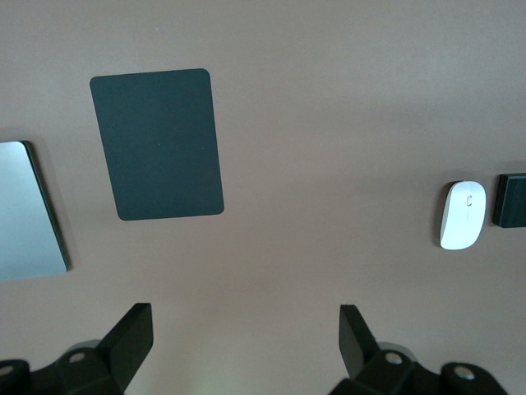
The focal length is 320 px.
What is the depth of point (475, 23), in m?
0.420
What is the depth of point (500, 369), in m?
0.601
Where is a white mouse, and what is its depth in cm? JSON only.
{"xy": [464, 210], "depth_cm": 47.6}
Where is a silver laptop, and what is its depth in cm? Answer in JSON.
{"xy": [29, 247], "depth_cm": 48.8}
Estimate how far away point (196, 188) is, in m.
0.476
